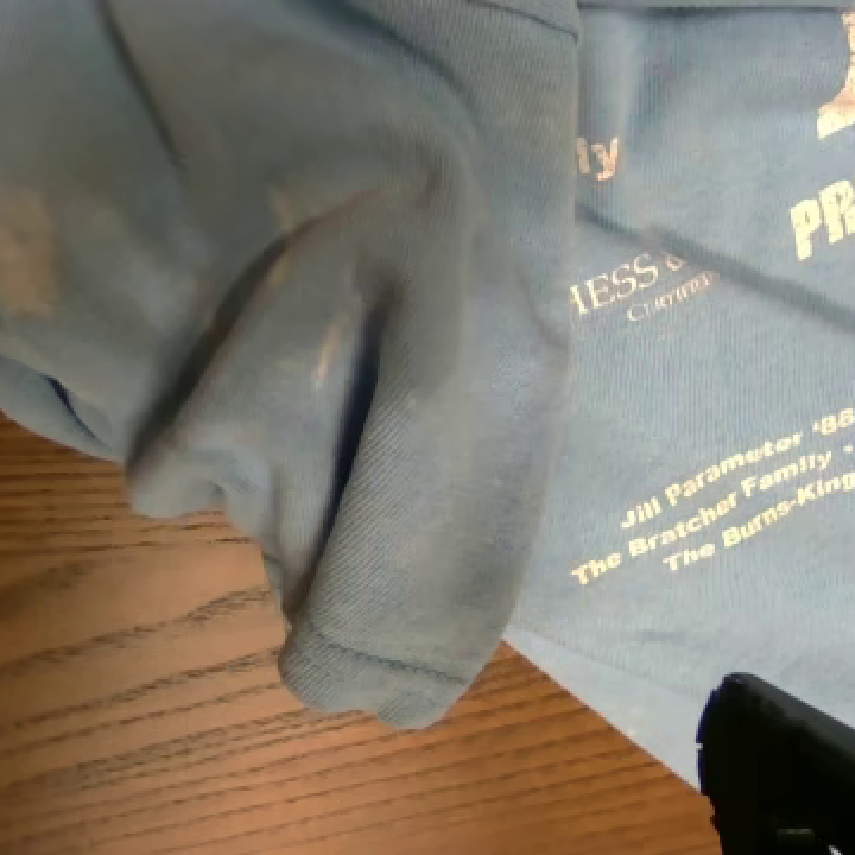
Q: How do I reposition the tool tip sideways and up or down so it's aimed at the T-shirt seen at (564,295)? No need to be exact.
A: right 4cm / up 3cm
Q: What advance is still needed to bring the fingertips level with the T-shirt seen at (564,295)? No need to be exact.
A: roughly 7cm
